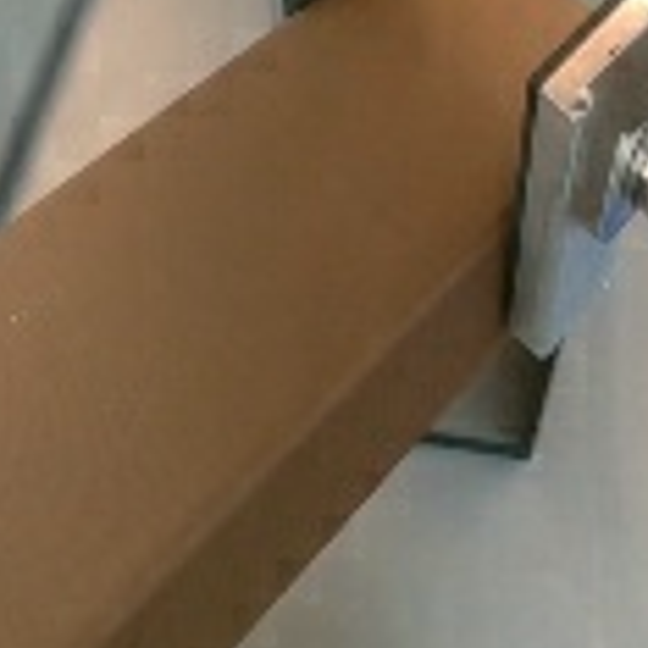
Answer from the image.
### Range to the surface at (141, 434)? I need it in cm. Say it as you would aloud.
ten centimetres

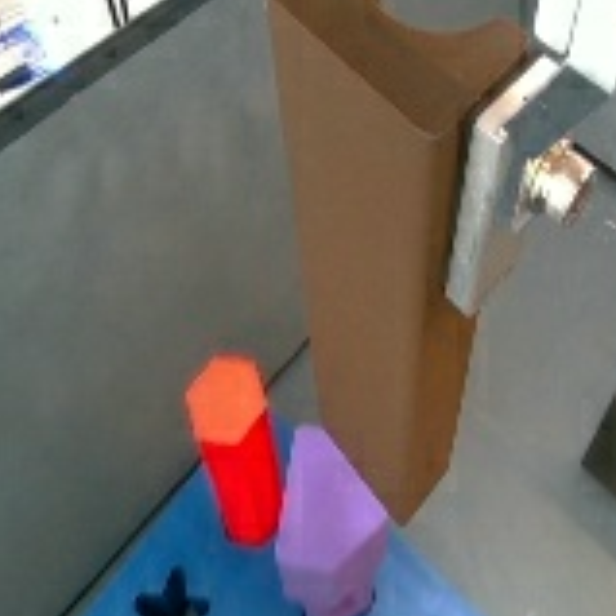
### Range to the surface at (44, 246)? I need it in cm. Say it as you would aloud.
forty-one centimetres

